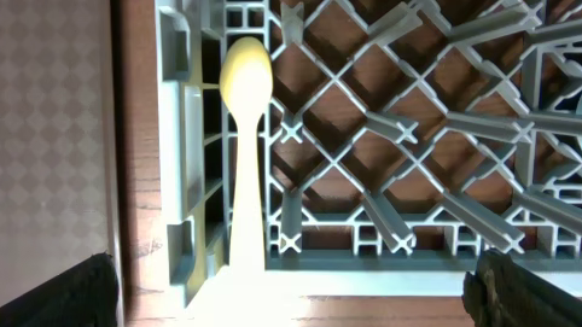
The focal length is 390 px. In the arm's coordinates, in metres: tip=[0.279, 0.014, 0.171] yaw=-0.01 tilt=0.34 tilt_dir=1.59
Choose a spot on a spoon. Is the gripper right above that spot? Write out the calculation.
Spoon: at (245, 157)
Where the gripper would land: (290, 169)
Gap right in the image ~ -0.029 m
Gap up in the image ~ 0.012 m
Image right, in the arm's axes = (cos(yaw), sin(yaw)) = (cos(-0.01), sin(-0.01)) = (1.000, -0.010)
Image up, in the arm's axes = (-sin(yaw), cos(yaw)) = (0.010, 1.000)
Move = gap right * image right + gap up * image up = -0.029 * (1.000, -0.010) + 0.012 * (0.010, 1.000) = (-0.029, 0.012) m
Goal = tip + move = (0.279, 0.014) + (-0.029, 0.012) = (0.250, 0.026) m
Length of the move = sqrt((-0.029)**2 + 0.012**2) = 0.031 m
Lined up (within 0.02 m)? 0.031 >= 0.02, so no
